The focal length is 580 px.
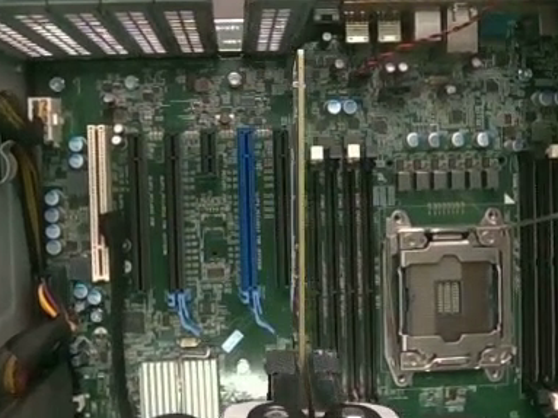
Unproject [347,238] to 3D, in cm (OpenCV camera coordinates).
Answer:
(3.9, 1.6, 33.3)

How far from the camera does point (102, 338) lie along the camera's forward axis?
33.1 centimetres

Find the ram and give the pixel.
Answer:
[302, 216]

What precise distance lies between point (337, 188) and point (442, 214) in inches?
2.53

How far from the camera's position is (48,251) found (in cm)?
31.7

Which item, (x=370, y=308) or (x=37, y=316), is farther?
(x=370, y=308)

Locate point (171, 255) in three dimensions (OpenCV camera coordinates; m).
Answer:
(-0.060, 0.026, 0.321)

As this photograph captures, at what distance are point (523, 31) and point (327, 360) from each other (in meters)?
0.264

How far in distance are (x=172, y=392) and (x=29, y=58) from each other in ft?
0.663

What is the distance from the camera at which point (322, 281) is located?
0.336m

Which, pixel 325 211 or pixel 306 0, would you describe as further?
pixel 325 211

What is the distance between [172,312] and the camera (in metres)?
0.333

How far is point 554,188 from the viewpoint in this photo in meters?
0.339

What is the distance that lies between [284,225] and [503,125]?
0.142 metres

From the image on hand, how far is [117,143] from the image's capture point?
1.025 feet

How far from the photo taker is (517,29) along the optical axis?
332 mm

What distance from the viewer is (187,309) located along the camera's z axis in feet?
1.045

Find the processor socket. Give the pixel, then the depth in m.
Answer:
(445, 287), 0.339 m

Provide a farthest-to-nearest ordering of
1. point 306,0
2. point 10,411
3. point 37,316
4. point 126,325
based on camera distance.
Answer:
point 126,325, point 37,316, point 10,411, point 306,0
